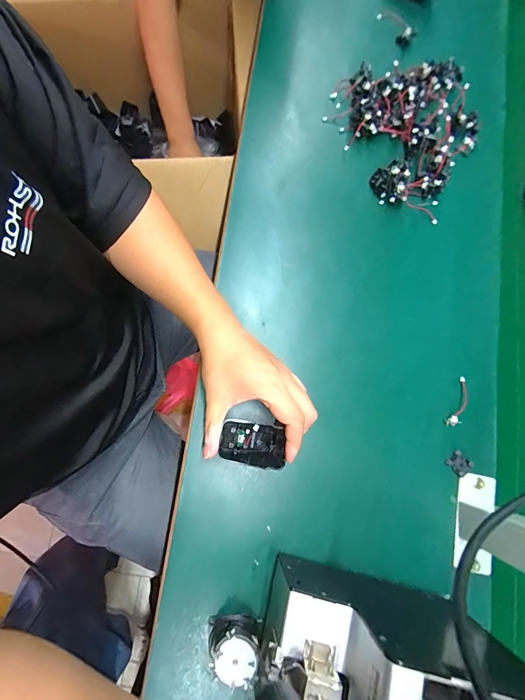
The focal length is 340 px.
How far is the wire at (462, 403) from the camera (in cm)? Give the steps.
Edges: (464, 377), (447, 426)
Real span ≈ 6.0 cm
Span in pixels = √((464 − 447)² + (426 − 377)²) = 52 px
Depth = focal length × real span / span in pixels = 340 × 6.0 / 52 = 39.2 cm
